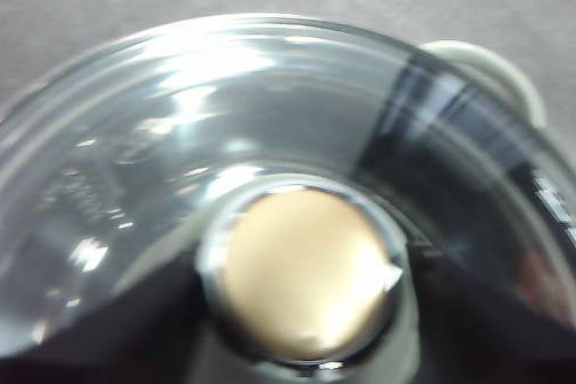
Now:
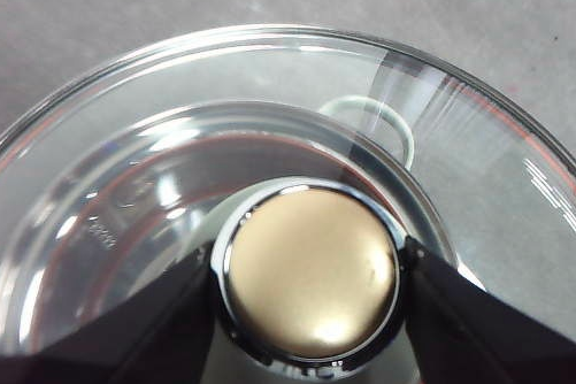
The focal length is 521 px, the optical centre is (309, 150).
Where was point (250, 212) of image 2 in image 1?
moved
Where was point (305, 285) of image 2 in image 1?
moved
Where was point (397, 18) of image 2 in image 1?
out of view
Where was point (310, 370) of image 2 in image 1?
moved
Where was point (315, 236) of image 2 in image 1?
moved
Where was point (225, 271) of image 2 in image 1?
moved
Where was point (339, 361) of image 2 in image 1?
moved
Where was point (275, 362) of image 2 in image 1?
moved
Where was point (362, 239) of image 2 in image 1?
moved
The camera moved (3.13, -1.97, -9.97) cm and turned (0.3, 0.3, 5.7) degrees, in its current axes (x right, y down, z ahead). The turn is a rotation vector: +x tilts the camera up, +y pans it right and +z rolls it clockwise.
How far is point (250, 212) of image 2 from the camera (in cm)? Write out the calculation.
Same point in image 1: it moved, so can't triangulate
Depth by eye ≈ 11.5 cm
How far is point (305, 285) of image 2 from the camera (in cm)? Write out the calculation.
Same point in image 1: it moved, so can't triangulate
Depth by eye ≈ 10.5 cm
